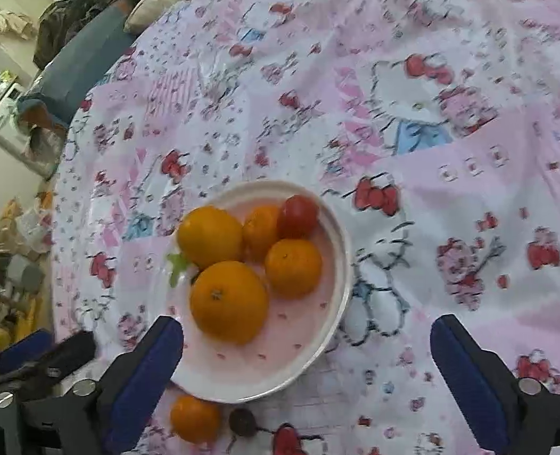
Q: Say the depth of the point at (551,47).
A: Approximately 8.2 inches.
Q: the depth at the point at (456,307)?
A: Maybe 7.7 inches.
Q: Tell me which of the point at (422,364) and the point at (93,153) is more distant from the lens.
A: the point at (93,153)
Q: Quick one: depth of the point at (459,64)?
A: Close to 10.3 inches.
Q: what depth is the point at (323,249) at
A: I'd say 9.9 inches.
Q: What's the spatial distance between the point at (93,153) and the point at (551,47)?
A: My estimate is 25.8 inches.
